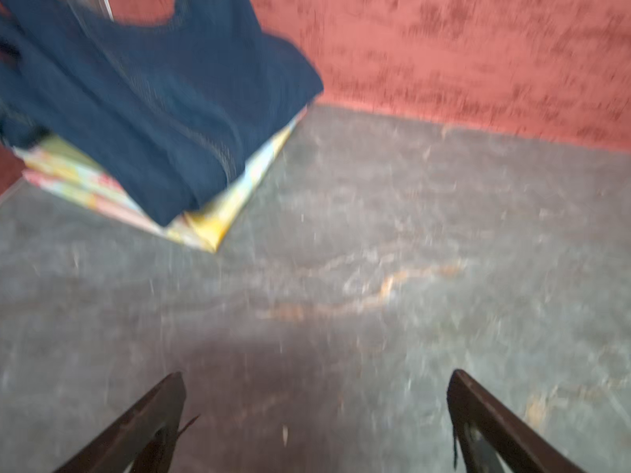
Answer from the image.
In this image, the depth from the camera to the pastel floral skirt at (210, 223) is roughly 20 centimeters.
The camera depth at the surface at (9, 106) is 17 centimeters.
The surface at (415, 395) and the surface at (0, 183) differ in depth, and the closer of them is the surface at (415, 395).
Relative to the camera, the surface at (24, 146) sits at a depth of 20 centimeters.
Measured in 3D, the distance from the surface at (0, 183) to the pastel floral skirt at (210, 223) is 19 centimeters.
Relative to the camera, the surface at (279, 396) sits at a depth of 15 centimeters.
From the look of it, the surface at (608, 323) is 22 centimeters from the camera.
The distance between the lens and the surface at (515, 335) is 20 centimeters.
